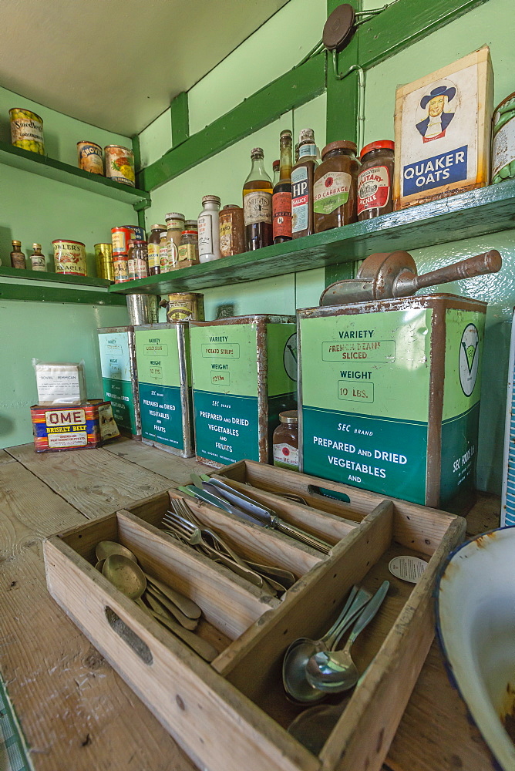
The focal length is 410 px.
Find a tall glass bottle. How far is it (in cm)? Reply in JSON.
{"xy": [283, 193], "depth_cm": 90.4}
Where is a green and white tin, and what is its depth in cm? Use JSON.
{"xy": [393, 395], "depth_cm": 64.3}
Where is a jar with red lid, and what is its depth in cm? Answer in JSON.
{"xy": [335, 186], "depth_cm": 78.4}
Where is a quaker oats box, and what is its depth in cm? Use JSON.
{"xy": [444, 132], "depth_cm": 64.7}
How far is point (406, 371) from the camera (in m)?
0.626
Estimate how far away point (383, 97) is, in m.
0.892
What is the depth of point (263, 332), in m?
0.844
